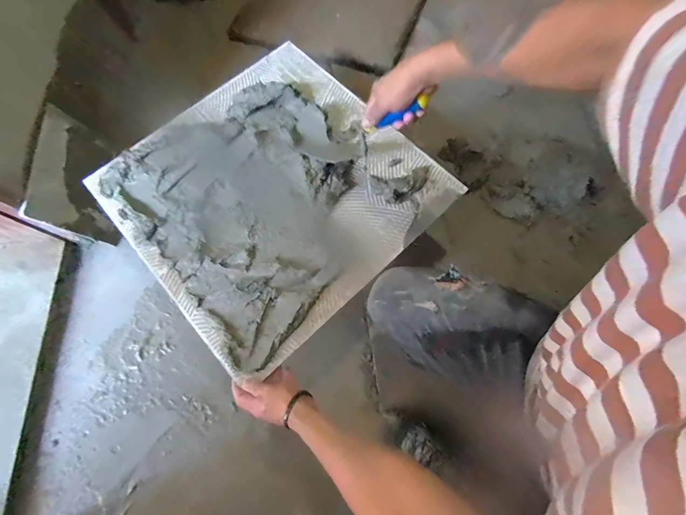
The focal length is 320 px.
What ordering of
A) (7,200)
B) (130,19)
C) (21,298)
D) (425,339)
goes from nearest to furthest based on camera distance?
(425,339), (7,200), (21,298), (130,19)

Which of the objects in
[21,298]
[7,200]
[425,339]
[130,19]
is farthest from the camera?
[130,19]

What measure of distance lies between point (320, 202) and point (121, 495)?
77.7cm

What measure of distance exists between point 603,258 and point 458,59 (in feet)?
2.242

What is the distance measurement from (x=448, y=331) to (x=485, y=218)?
49.8cm

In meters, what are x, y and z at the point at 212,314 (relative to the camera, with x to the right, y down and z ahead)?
(-0.244, 0.107, 0.592)

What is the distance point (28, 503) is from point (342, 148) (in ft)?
3.390

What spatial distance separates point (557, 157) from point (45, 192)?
49.37 inches

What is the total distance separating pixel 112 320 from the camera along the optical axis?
837 mm

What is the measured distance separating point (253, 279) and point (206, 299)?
10.0 centimetres

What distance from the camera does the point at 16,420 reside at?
725 millimetres

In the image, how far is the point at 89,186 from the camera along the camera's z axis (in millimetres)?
693

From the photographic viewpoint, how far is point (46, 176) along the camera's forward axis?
722mm

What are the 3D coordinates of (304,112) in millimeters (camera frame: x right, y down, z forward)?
(-87, -326, 712)

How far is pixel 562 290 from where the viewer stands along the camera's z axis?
2.650 feet

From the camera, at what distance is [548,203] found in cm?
84.0

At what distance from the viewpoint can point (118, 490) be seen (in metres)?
0.698

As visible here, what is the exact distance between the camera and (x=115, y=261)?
0.855 meters

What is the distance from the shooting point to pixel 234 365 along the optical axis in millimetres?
569

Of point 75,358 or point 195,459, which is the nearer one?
point 195,459

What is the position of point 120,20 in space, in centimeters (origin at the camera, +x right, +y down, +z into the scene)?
(-70.1, -74.6, 99.5)

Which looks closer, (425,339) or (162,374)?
(425,339)

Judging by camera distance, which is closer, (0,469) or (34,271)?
(0,469)
